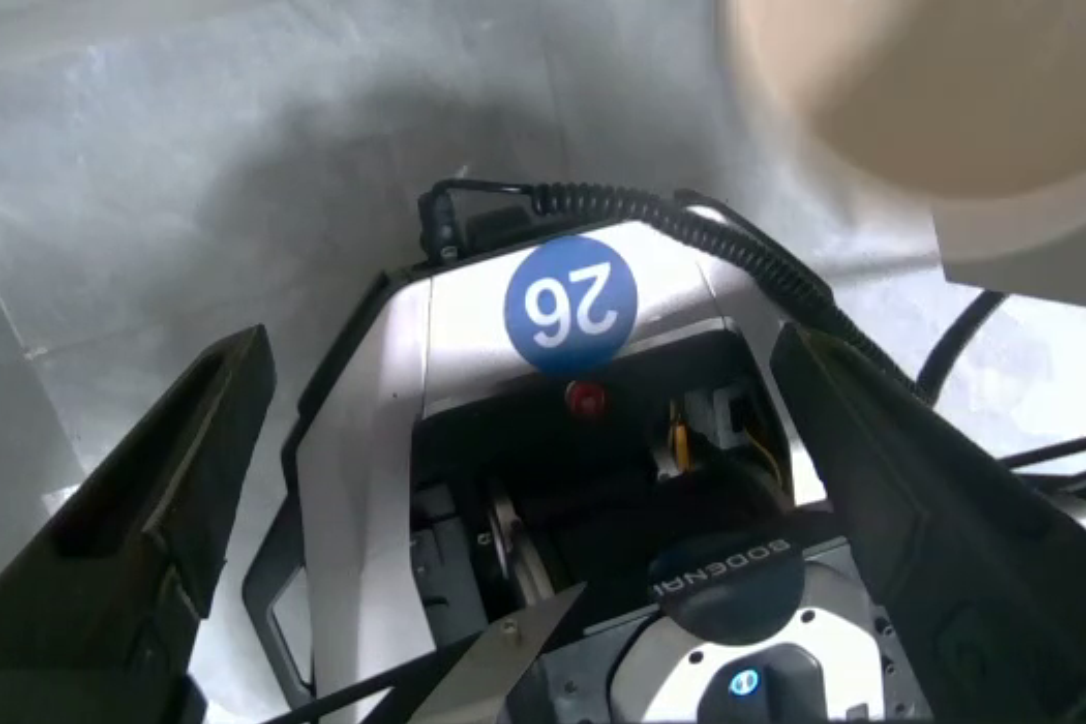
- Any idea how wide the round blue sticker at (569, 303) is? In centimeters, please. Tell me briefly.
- The width across the round blue sticker at (569, 303) works out to 9.7 centimeters.
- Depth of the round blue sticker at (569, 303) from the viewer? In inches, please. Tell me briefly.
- Looking through the camera, the round blue sticker at (569, 303) is about 19.0 inches away.
